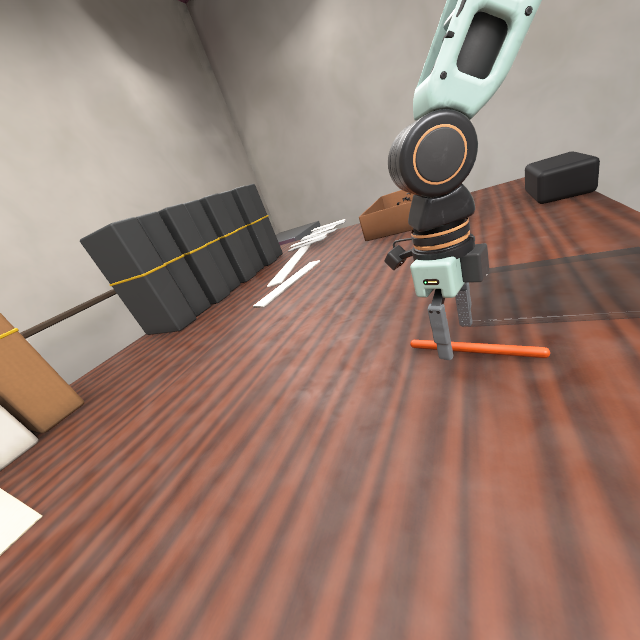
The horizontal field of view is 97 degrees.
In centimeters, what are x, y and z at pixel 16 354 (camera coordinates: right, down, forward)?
(-63.2, 7.2, 58.5)

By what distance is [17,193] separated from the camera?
1.40 metres

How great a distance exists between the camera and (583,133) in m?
1.95

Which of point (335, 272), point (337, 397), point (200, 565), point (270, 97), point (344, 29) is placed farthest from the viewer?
point (270, 97)

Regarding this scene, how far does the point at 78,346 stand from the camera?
5.116ft

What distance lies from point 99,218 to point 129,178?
0.38m

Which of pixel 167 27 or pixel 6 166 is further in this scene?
pixel 167 27

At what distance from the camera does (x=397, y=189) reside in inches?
101.05

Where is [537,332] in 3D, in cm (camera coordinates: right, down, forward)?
(29.4, 1.7, 38.0)

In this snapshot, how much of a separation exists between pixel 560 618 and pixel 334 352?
377 mm

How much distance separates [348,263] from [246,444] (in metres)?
0.70

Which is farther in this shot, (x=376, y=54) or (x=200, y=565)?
(x=376, y=54)

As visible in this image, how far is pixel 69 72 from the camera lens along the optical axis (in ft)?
5.39

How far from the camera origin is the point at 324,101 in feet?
7.94

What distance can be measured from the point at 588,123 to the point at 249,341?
2730 mm

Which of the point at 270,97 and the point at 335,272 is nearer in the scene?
the point at 335,272

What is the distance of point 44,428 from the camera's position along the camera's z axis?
0.61 meters

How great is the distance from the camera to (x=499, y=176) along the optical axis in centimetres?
224.2

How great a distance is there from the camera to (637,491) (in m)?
0.21

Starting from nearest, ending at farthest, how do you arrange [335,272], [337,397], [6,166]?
[337,397], [335,272], [6,166]

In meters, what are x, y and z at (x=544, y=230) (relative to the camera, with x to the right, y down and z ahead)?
(0.521, -0.208, 0.652)

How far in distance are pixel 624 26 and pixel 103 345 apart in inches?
141.93

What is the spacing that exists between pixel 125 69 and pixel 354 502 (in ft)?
9.38
